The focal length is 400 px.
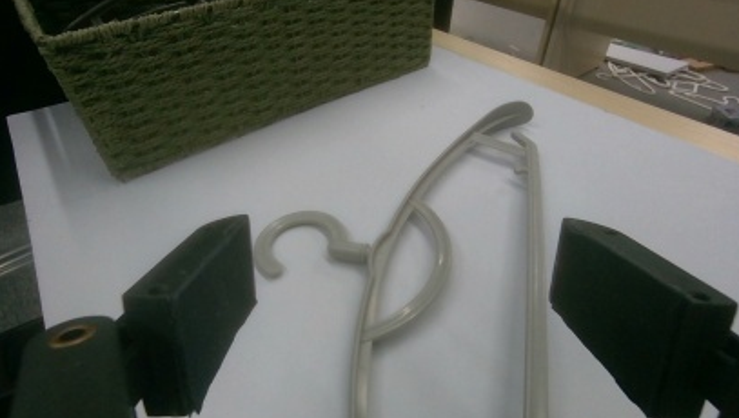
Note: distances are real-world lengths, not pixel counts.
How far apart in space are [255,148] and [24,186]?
19.6 centimetres

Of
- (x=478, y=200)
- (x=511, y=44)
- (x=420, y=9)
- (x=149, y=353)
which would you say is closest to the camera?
(x=149, y=353)

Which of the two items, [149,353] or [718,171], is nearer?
[149,353]

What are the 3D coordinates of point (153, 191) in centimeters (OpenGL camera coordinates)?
(-18.0, 1.4, -32.6)

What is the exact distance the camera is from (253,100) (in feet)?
1.224

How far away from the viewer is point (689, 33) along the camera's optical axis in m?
1.320

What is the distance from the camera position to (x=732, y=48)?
1257 mm

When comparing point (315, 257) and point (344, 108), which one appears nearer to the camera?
point (315, 257)

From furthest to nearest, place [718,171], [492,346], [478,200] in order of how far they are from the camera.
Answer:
[718,171], [478,200], [492,346]

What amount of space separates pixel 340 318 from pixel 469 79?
0.352 meters

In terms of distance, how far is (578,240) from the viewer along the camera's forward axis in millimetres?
89

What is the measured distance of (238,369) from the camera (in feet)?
0.699

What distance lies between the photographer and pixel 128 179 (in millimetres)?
335

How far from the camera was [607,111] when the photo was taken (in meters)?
0.406

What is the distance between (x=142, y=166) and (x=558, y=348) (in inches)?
13.47

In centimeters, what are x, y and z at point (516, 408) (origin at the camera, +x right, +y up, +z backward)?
(7.3, -9.9, -19.6)

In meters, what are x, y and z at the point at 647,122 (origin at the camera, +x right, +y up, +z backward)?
(0.300, 0.093, -0.427)

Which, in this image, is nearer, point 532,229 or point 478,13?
point 532,229

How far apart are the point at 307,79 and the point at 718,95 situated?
2.200 meters

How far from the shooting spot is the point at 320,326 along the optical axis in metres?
0.232

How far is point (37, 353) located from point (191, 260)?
26 millimetres

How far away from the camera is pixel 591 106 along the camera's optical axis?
0.415m

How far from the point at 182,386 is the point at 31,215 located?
33.8 centimetres
